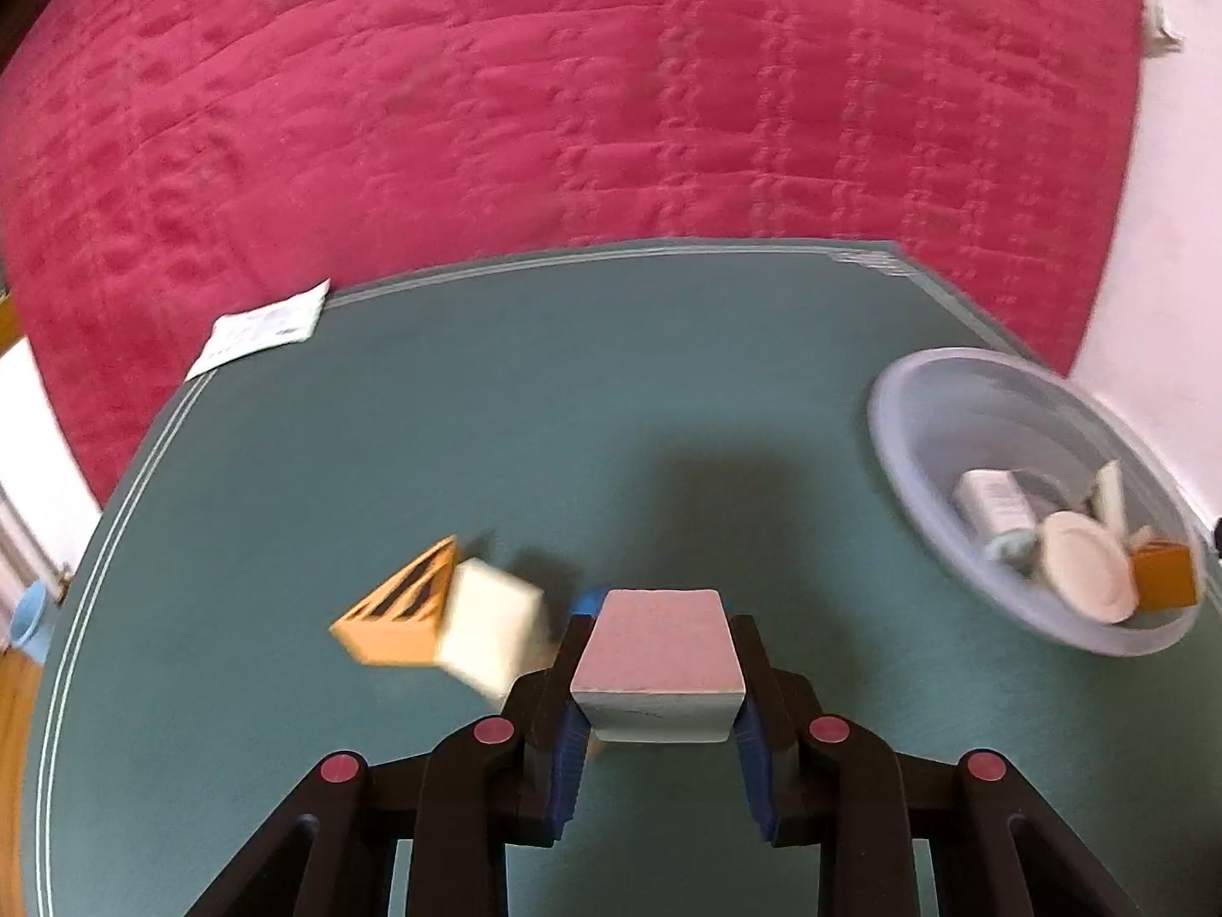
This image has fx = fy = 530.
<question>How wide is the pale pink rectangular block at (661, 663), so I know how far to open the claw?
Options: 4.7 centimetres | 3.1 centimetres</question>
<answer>3.1 centimetres</answer>
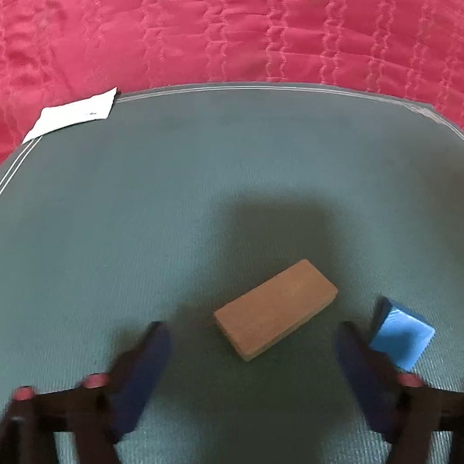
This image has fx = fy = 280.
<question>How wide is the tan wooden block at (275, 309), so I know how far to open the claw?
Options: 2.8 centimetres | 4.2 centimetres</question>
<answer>2.8 centimetres</answer>
